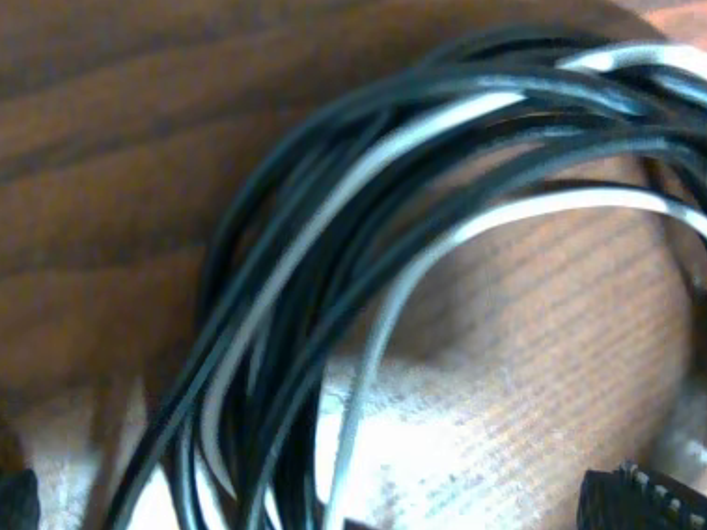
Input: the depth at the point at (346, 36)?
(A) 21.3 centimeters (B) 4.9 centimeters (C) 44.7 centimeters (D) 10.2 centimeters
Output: D
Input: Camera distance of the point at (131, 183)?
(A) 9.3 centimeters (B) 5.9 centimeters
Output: A
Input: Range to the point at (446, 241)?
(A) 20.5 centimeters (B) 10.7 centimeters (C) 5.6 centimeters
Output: B
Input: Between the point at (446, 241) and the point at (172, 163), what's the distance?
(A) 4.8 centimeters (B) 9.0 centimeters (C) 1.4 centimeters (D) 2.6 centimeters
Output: A
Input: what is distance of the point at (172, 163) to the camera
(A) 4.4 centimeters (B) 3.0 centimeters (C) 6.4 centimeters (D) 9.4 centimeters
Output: D
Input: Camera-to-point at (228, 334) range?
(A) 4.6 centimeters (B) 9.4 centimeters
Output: B
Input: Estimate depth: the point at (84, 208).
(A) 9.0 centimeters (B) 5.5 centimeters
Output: A
